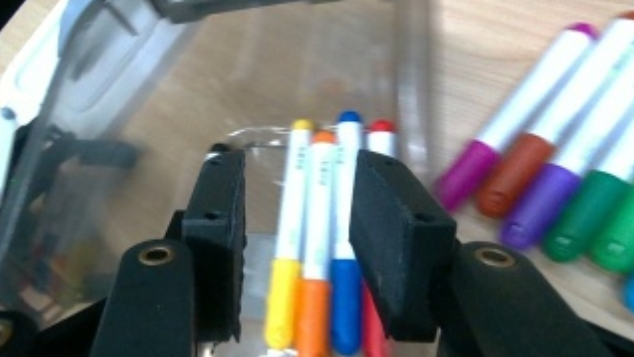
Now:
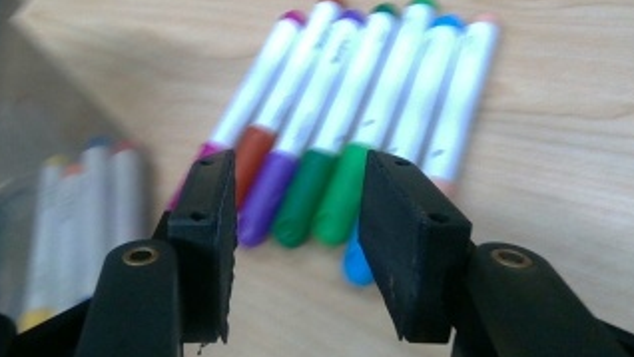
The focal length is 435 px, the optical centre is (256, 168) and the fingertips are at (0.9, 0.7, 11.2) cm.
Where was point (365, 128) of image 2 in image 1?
out of view
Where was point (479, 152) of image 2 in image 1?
out of view
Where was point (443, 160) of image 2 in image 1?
out of view
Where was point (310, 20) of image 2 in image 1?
[604, 37]
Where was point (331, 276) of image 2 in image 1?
[597, 298]
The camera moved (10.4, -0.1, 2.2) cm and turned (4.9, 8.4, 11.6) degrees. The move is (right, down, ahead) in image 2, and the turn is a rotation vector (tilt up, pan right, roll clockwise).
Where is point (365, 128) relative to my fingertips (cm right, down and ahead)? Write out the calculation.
In image 1: out of view, so can't triangulate
Estimated depth ≈ 19.7 cm
Right of the camera = (x - centre x) · depth / focal length = (365 - 256) · 19.7 / 435 = 4.9 cm
Down from the camera = (y - centre y) · depth / focal length = (128 - 168) · 19.7 / 435 = -1.8 cm
From the fingertips = (right, down, depth) - fingertips = (4.9, -1.8, 19.7) - (0.9, 0.7, 11.2) = (4.0, -2.5, 8.5) cm
If I closed now, would that point be between the fingertips? no
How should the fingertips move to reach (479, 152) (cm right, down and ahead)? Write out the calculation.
In image 1: out of view, so can't triangulate
Estimated depth ≈ 19.1 cm
Right of the camera = (x - centre x) · depth / focal length = (479 - 256) · 19.1 / 435 = 9.8 cm
Down from the camera = (y - centre y) · depth / focal length = (152 - 168) · 19.1 / 435 = -0.7 cm
From the fingertips = (right, down, depth) - fingertips = (9.8, -0.7, 19.1) - (0.9, 0.7, 11.2) = (8.9, -1.4, 7.9) cm
If I closed now, would that point be between the fingertips? no
